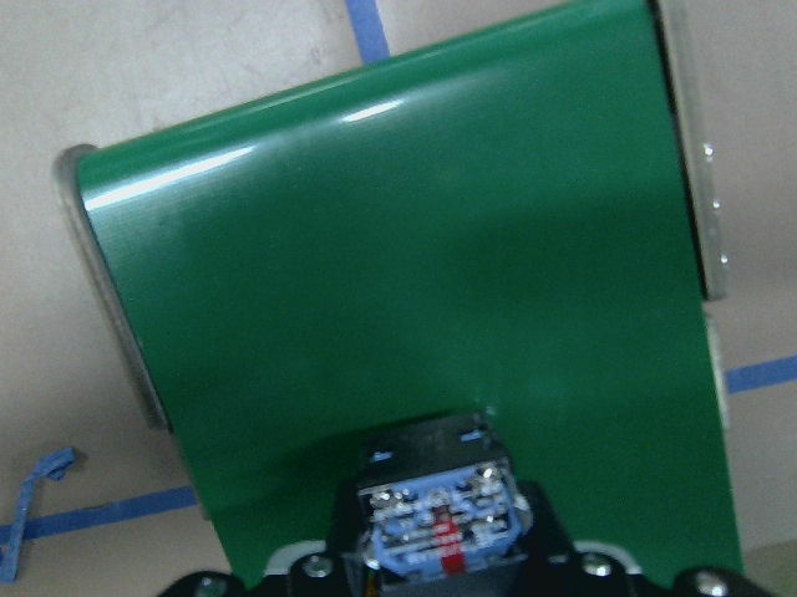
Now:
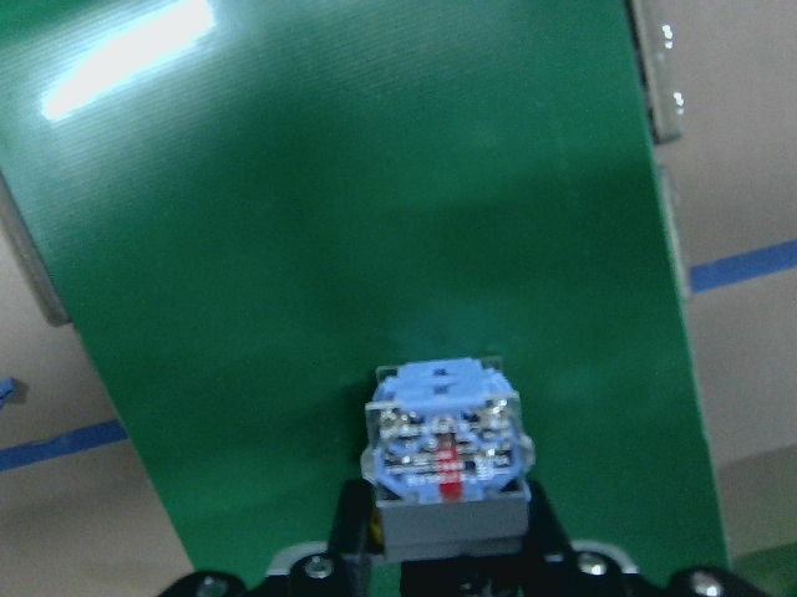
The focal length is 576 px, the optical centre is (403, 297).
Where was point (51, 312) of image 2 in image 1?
[154, 417]
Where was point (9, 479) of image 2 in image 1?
[58, 542]
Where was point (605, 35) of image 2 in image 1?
[667, 210]
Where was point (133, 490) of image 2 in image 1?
[179, 558]
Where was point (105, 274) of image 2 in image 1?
[207, 385]
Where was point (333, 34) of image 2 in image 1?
[431, 195]
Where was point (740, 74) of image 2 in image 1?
[765, 207]
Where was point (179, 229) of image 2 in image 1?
[280, 350]
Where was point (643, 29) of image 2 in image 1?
[700, 207]
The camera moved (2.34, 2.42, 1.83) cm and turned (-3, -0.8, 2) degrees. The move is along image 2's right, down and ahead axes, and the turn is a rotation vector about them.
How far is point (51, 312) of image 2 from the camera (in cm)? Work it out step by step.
Same point in image 1: (154, 417)
Lens distortion: small
Without the rotation = (154, 417) rotated by (3, 0.8, -2) degrees = (170, 394)
Parallax in x = 170 − 51 = 119 px
Pixels from centre = 170 − 403 = -233 px
Depth = (focal length × move right − pixels from centre × move ahead) ÷ parallax = (576 × 2.34 − (-233) × 1.83) ÷ 119 = (1347.84 − (-426.39)) ÷ 119 = 1774.23 ÷ 119 = 14.9 cm
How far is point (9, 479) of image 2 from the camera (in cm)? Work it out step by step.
Same point in image 1: (58, 542)
Lens distortion: small
Without the rotation = (58, 542) rotated by (3, 0.8, -2) degrees = (84, 517)
Parallax in x = 84 − 9 = 75 px
Pixels from centre = 84 − 403 = -319 px
Depth = (focal length × move right − pixels from centre × move ahead) ÷ parallax = (576 × 2.34 − (-319) × 1.83) ÷ 75 = (1347.84 − (-583.77)) ÷ 75 = 1931.61 ÷ 75 = 25.8 cm
